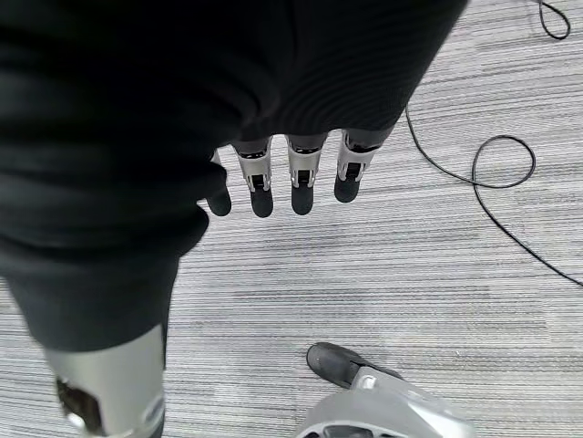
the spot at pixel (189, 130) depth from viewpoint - 2.1 inches
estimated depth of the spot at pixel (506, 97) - 24.9 inches
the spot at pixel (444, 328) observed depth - 22.1 inches
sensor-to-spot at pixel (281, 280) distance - 25.1 inches
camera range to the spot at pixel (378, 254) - 24.0 inches
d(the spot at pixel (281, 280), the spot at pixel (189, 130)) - 23.5 inches
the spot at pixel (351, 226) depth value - 24.9 inches
